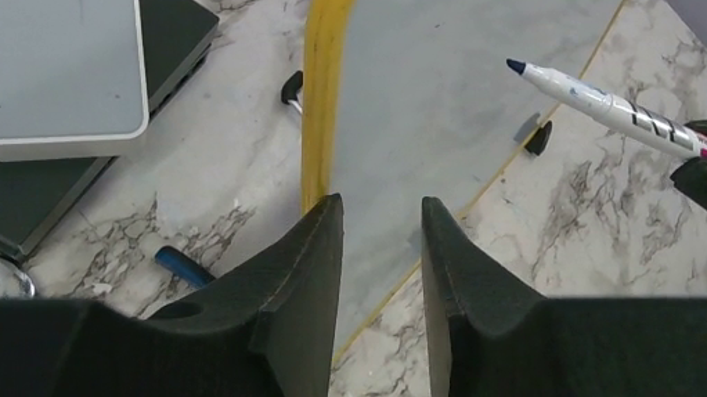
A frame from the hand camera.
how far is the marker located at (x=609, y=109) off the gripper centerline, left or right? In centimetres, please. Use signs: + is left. -6.8
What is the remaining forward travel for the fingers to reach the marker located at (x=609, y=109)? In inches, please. 1.2
